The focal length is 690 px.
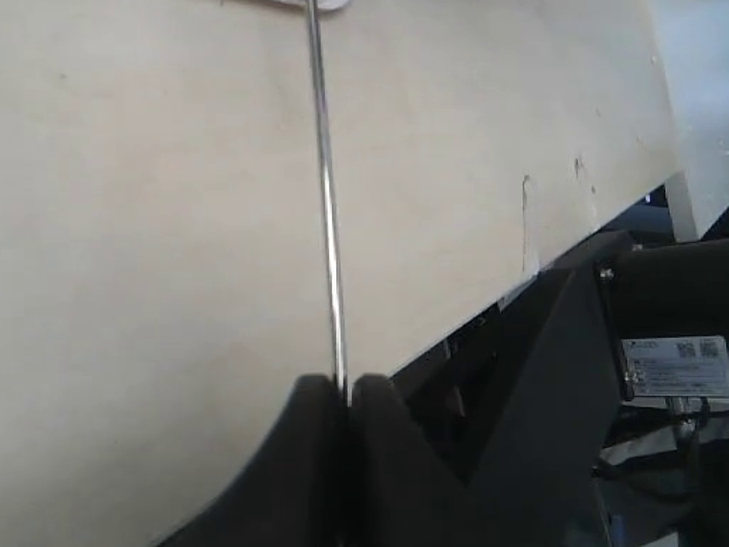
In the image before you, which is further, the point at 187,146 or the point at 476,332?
the point at 476,332

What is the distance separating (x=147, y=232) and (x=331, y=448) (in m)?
0.139

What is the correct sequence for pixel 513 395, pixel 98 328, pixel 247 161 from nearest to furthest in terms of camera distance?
pixel 98 328 < pixel 247 161 < pixel 513 395

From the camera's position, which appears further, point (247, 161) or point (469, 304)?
point (469, 304)

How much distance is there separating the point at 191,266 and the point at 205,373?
0.115 ft

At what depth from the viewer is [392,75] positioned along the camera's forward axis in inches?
13.54

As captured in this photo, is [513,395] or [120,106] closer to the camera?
[120,106]

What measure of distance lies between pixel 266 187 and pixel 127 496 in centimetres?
11.8

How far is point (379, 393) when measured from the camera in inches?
4.28

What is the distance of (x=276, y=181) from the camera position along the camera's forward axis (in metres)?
0.264

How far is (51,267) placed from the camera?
187mm

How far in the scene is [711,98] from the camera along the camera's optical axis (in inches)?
40.96

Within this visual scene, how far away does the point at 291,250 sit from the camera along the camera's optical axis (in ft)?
0.874

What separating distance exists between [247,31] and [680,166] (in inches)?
27.57

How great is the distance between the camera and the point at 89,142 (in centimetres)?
20.1

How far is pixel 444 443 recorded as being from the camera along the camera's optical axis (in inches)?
17.35

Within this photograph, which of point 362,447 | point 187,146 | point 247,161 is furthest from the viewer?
point 247,161

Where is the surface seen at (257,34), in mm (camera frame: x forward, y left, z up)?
(268, 42, 94)

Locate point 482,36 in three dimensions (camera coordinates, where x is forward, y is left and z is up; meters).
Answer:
(0.439, -0.075, 0.151)

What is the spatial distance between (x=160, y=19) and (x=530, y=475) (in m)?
0.340

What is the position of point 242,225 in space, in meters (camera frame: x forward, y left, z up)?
(0.247, 0.044, 0.017)

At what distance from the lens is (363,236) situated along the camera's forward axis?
12.04 inches

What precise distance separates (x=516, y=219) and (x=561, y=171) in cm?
9.9
